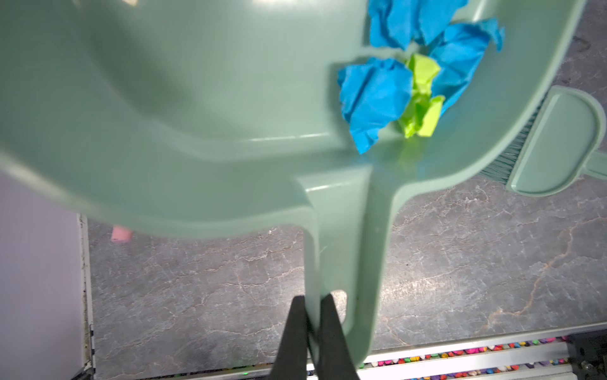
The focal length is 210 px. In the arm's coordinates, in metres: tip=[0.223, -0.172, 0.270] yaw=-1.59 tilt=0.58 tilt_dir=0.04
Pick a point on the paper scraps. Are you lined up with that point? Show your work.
Paper scraps: at (378, 95)
Where the gripper would land: (310, 238)
Gap right in the image: about 0.027 m
Gap up in the image: about 0.080 m
Image right, in the arm's axes = (cos(yaw), sin(yaw)) = (cos(-1.59), sin(-1.59)) = (-0.019, -1.000)
Image up, in the arm's axes = (-sin(yaw), cos(yaw)) = (1.000, -0.019)
Move = gap right * image right + gap up * image up = 0.027 * (-0.019, -1.000) + 0.080 * (1.000, -0.019) = (0.079, -0.029) m
New position = tip + move = (0.223, -0.172) + (0.079, -0.029) = (0.302, -0.201) m
Distance to move = sqrt(0.079^2 + (-0.029)^2) = 0.084 m
Lined up (within 0.02 m)? 0.084 >= 0.02, so no
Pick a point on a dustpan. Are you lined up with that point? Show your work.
Dustpan: at (197, 115)
Where the gripper would land: (310, 238)
Gap right in the image: about -0.033 m
Gap up in the image: about 0.070 m
Image right, in the arm's axes = (cos(yaw), sin(yaw)) = (cos(-1.59), sin(-1.59)) = (-0.019, -1.000)
Image up, in the arm's axes = (-sin(yaw), cos(yaw)) = (1.000, -0.019)
Move = gap right * image right + gap up * image up = -0.033 * (-0.019, -1.000) + 0.070 * (1.000, -0.019) = (0.071, 0.032) m
New position = tip + move = (0.223, -0.172) + (0.071, 0.032) = (0.294, -0.140) m
Distance to move = sqrt(0.071^2 + 0.032^2) = 0.078 m
Lined up (within 0.02 m)? 0.078 >= 0.02, so no
